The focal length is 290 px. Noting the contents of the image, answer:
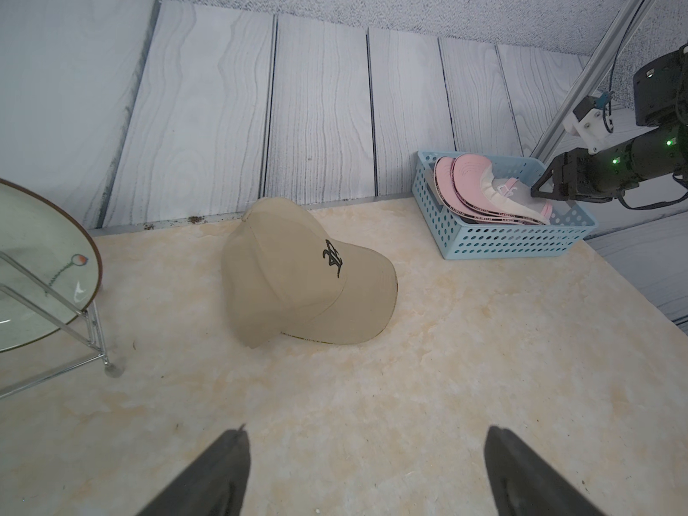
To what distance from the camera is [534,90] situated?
587 millimetres

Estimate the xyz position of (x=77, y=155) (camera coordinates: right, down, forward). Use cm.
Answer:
(-30.4, -10.9, 35.4)

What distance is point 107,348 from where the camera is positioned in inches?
12.54

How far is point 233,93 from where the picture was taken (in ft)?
1.277

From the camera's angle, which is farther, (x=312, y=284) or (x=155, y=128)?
(x=155, y=128)

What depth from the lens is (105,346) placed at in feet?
1.031

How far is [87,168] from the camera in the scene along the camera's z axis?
1.197ft

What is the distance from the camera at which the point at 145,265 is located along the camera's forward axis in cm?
39.4

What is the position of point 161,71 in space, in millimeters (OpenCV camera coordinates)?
(-204, -195, 347)

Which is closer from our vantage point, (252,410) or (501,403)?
(252,410)

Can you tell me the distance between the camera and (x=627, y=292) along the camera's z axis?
0.513m

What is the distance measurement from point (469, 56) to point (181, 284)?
0.560 m

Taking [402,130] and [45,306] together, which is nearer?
[45,306]

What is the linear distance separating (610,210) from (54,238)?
879 mm

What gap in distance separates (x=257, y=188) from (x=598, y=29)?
69.5 cm

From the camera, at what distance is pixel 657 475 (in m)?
0.313

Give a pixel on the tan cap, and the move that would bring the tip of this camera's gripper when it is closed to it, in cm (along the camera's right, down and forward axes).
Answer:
(307, 277), offset (-4.6, -3.4, 23.9)

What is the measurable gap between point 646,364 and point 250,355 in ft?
1.908
